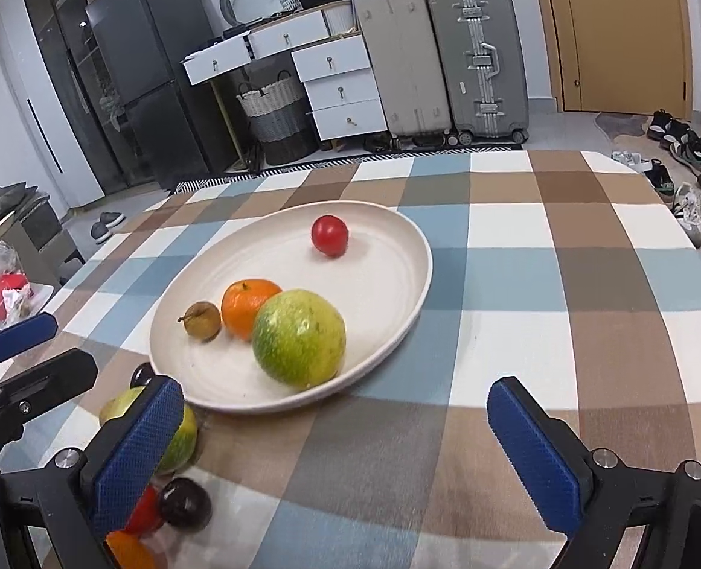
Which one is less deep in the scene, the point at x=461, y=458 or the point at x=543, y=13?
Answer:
The point at x=461, y=458.
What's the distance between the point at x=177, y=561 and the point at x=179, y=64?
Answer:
About 9 ft.
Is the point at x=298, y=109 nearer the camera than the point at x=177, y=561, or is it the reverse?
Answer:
The point at x=177, y=561.
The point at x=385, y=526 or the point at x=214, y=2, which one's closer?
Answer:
The point at x=385, y=526.
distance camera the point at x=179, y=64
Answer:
About 7 ft.
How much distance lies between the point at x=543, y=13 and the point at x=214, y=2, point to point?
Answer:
About 8 ft.
